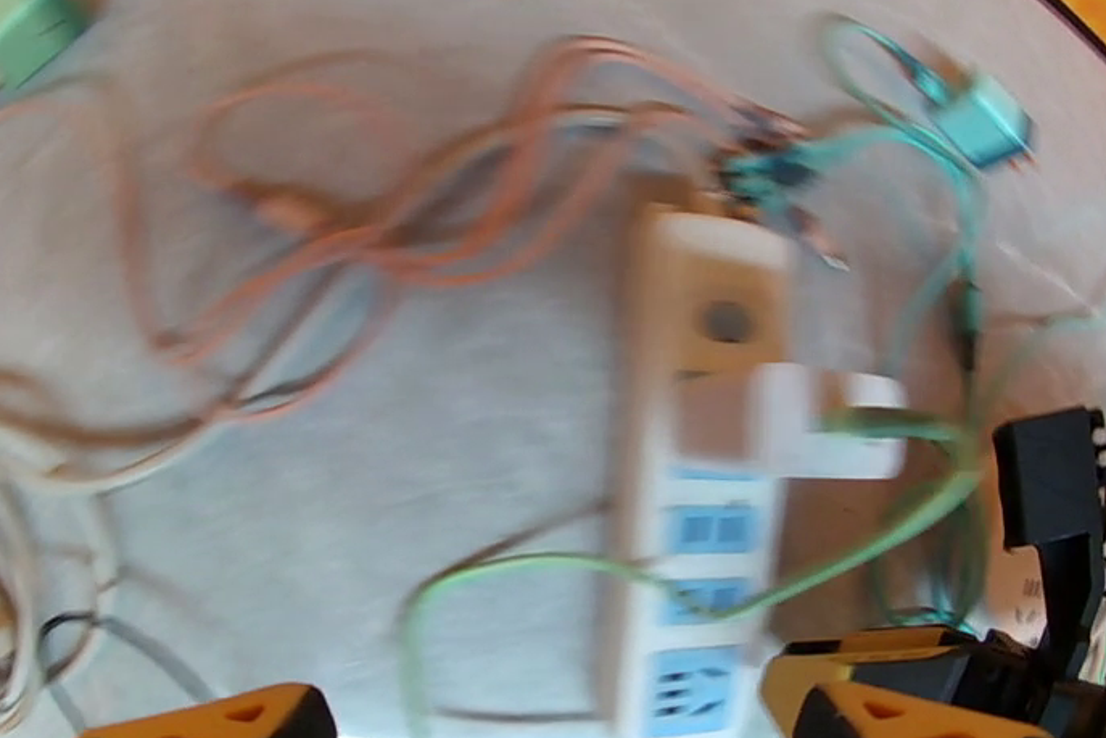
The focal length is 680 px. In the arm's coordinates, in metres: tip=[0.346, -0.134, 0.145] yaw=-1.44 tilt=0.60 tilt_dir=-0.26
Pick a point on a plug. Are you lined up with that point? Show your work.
Plug: pixel (979, 116)
Going straight down, the gripper lands at: (452, 547)
Error right in the picture ≈ 0.236 m
Error up in the picture ≈ 0.185 m
Picture right, in the arm's axes = (cos(yaw), sin(yaw)) = (cos(-1.44), sin(-1.44)) = (0.130, -0.991)
Picture up, in the arm's axes = (-sin(yaw), cos(yaw)) = (0.991, 0.130)
Move = error right * picture right + error up * picture up = 0.236 * (0.130, -0.991) + 0.185 * (0.991, 0.130) = (0.214, -0.210) m
Target = tip + move = (0.346, -0.134) + (0.214, -0.210) = (0.560, -0.344) m
Distance to move = sqrt(0.214^2 + (-0.210)^2) = 0.300 m
Lined up (within 0.02 m)? 0.300 >= 0.02, so no
